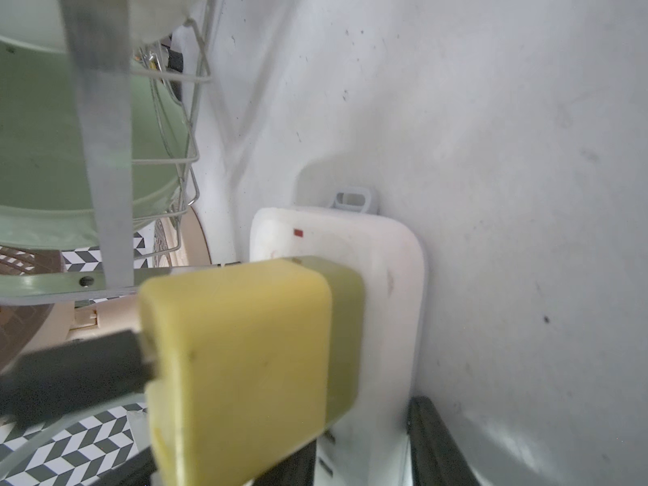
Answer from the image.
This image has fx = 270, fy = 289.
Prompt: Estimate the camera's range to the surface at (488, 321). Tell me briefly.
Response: The surface at (488, 321) sits 0.073 m from the camera.

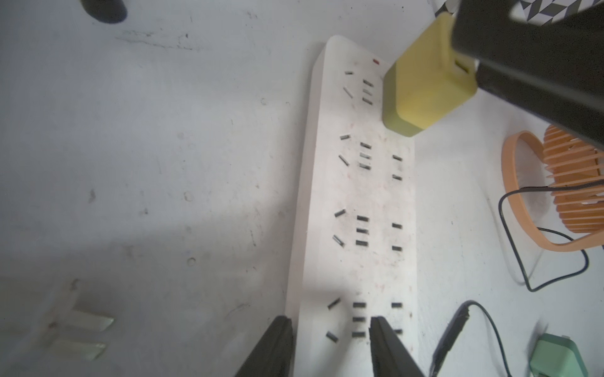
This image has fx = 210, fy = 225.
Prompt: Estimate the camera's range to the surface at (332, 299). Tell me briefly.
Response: The surface at (332, 299) sits 0.098 m from the camera.

